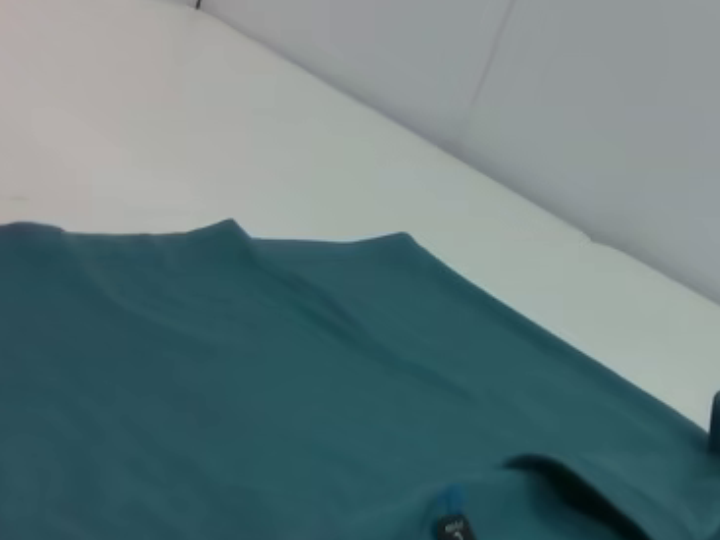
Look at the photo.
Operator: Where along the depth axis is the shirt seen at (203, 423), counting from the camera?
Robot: Roughly 44.7 centimetres.
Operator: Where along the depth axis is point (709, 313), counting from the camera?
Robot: Roughly 94.9 centimetres.
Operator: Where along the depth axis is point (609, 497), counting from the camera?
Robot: Roughly 46.9 centimetres.
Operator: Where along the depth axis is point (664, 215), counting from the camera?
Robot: Roughly 103.4 centimetres.
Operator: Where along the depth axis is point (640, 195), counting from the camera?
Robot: Roughly 104.9 centimetres.
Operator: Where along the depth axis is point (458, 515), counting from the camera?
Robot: Roughly 43.2 centimetres.
